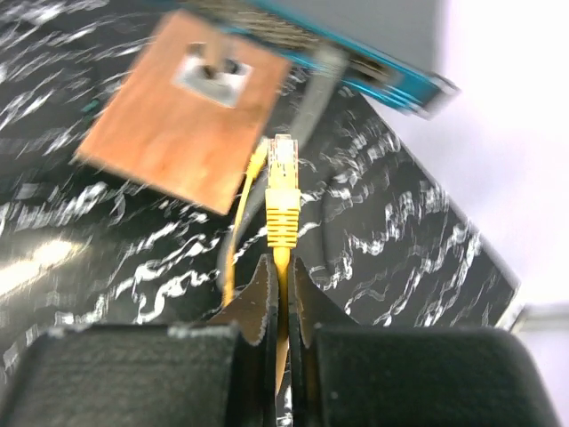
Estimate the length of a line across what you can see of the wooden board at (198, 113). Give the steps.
Real size ~ 21.9 cm
Opposite edges: (124, 82), (257, 139)
Size in the image = sqrt((257 - 124)**2 + (139 - 82)**2) = 145 px
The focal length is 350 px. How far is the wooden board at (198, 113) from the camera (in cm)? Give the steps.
Distance from the camera = focal length * real size / size in the image = 350 * 21.9 / 145 = 52.9 cm
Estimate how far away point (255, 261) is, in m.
0.520
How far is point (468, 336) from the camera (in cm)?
3.4
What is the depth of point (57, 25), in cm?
53.7
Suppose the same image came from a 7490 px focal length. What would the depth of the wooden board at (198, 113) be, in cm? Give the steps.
Distance from the camera = focal length * real size / size in the image = 7490 * 21.9 / 145 = 1131.2 cm
